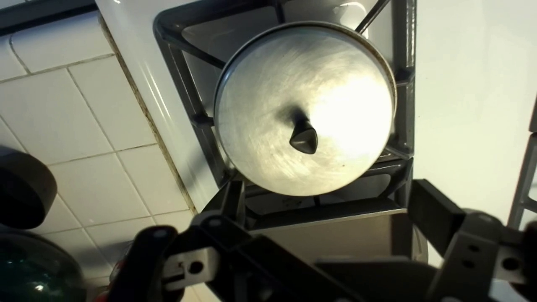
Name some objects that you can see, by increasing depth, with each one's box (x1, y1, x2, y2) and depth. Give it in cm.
1. silver metal pot lid: [215, 22, 396, 196], 25.1 cm
2. white gas stove: [96, 0, 537, 221], 34.3 cm
3. black cylindrical container: [0, 153, 57, 229], 37.0 cm
4. black stove grate: [154, 0, 416, 200], 39.1 cm
5. green glass object: [0, 233, 86, 302], 44.2 cm

